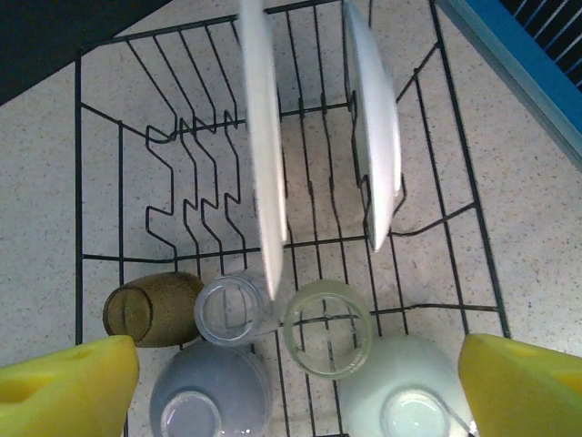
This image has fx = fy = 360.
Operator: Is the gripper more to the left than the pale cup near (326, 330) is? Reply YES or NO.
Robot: YES
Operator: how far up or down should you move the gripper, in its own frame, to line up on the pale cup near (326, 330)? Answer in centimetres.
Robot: Down 18.8 cm
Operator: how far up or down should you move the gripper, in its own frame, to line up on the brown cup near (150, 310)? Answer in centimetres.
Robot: Down 12.2 cm
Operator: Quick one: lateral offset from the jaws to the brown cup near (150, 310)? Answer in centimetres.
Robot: Left 11.9 cm
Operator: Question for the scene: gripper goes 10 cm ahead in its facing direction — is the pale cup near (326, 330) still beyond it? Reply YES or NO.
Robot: YES
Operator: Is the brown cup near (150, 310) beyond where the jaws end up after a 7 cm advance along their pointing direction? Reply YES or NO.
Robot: YES
